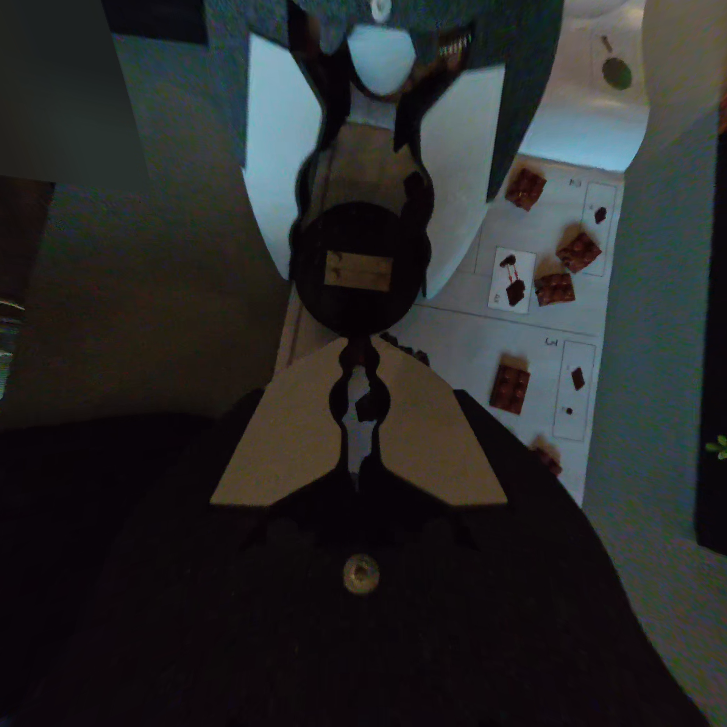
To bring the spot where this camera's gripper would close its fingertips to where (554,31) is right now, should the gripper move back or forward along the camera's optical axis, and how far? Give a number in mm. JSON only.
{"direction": "back", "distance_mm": 55}

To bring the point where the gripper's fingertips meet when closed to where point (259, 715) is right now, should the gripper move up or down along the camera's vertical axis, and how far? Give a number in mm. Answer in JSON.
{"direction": "down", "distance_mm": 53}

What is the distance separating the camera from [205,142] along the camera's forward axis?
0.179 meters

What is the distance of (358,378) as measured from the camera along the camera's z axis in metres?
0.168

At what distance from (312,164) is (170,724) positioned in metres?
0.209

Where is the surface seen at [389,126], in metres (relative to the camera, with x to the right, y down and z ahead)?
(0.016, -0.140, 0.180)

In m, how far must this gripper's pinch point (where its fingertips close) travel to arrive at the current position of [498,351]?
0.082

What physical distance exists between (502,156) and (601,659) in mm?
136

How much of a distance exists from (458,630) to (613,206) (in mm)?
229

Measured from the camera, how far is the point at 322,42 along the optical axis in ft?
0.312

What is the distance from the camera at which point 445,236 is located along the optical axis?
5.28 inches

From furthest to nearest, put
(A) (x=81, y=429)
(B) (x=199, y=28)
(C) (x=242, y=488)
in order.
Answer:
(B) (x=199, y=28)
(A) (x=81, y=429)
(C) (x=242, y=488)

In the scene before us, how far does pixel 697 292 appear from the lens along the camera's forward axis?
174mm

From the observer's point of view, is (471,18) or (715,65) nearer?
(471,18)

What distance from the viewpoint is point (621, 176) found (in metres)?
0.180

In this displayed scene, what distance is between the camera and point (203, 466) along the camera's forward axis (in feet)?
0.232

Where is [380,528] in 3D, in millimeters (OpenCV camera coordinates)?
(9, 86, 159)

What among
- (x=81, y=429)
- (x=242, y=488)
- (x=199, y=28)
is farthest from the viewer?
(x=199, y=28)

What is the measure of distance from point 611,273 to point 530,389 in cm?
8.3

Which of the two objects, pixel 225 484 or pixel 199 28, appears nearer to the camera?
pixel 225 484

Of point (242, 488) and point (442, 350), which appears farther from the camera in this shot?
point (442, 350)

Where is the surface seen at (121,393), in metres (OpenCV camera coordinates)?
(-0.132, 0.016, 0.166)

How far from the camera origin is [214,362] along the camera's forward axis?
168mm

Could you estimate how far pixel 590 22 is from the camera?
187 mm

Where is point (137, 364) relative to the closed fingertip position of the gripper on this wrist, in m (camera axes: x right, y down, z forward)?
(-0.123, 0.011, 0.024)

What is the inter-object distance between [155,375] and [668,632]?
30.4 cm

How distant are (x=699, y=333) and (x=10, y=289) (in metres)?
0.414
